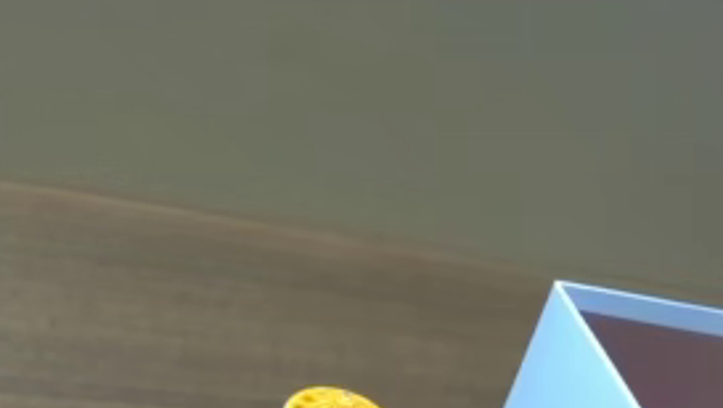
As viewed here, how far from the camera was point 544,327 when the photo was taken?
0.414 metres

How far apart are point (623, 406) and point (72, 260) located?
0.329 metres

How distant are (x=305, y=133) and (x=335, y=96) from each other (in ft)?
0.107

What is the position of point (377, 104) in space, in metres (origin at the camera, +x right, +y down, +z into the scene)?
(0.009, -0.067, 0.610)

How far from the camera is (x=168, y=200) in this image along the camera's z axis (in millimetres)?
617

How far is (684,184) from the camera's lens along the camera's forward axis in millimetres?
664

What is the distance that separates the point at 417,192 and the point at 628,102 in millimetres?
157

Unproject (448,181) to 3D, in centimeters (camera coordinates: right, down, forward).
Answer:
(6.1, -1.4, 63.9)

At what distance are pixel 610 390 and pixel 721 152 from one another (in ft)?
1.216

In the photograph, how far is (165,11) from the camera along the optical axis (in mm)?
568

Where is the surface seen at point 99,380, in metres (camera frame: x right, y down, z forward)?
(-0.128, 0.085, 0.402)

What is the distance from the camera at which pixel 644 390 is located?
17.20 inches

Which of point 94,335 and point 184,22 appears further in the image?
point 184,22

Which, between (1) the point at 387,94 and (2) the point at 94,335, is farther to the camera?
(1) the point at 387,94

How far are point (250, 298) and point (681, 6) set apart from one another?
345 mm

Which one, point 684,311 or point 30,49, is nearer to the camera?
point 684,311

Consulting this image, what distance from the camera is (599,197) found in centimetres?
65.9

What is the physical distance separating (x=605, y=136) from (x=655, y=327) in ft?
0.805

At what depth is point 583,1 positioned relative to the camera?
1.970 ft

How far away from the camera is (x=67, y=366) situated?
40.7cm

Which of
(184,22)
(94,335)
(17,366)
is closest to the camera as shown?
(17,366)

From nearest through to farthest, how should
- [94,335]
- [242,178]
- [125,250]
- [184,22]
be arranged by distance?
[94,335] → [125,250] → [184,22] → [242,178]

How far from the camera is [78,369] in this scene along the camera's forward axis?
40.7 centimetres
